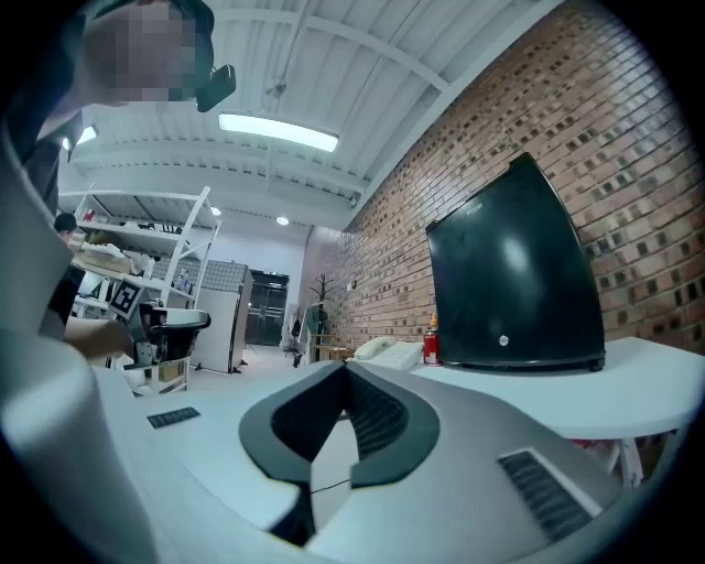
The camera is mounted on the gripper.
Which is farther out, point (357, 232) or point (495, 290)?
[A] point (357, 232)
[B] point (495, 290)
[A]

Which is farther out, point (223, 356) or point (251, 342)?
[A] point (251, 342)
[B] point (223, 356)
[A]

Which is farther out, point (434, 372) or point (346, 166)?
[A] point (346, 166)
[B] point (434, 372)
[A]

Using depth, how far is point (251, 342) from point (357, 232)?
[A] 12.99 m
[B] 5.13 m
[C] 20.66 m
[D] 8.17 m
[B]

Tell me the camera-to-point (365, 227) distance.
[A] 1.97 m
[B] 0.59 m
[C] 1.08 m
[A]

